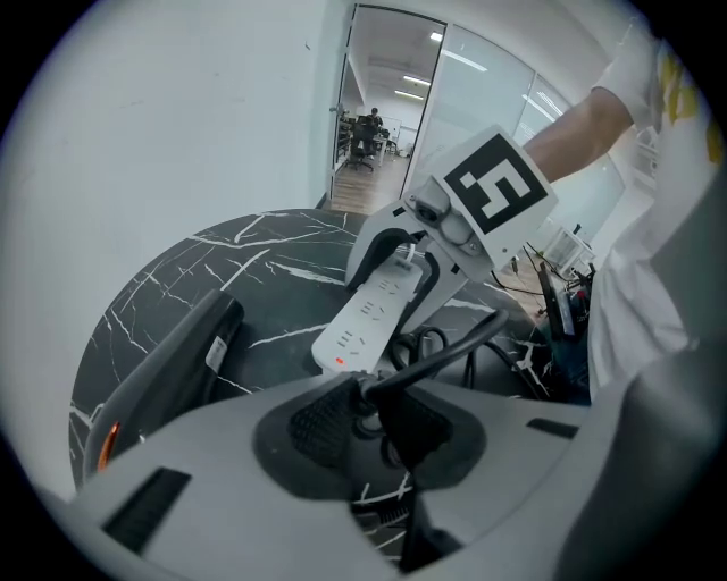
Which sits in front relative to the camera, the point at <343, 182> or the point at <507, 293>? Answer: point at <507, 293>
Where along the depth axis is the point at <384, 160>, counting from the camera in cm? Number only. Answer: 358.5
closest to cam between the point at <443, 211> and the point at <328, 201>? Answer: point at <443, 211>
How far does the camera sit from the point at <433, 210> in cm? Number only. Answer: 11.4
